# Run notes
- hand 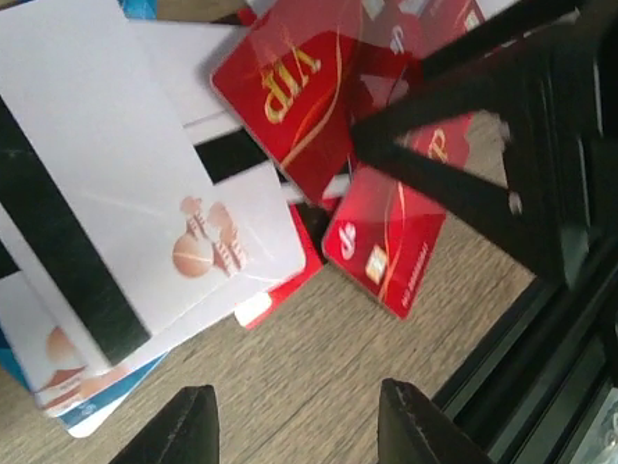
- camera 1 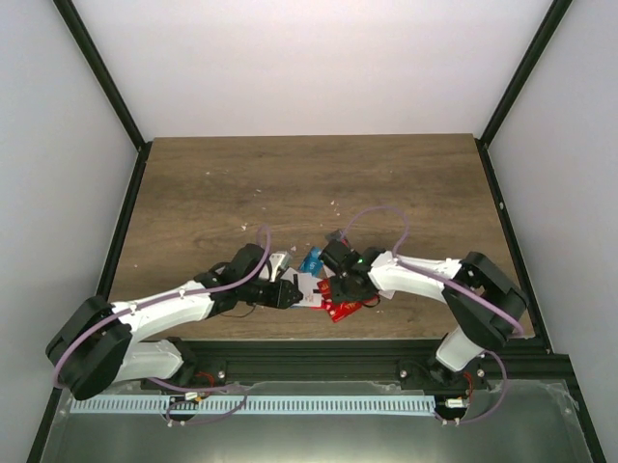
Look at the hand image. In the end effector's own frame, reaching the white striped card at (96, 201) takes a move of 5.1 cm to the left, 1.8 cm up and 5.4 cm forward.
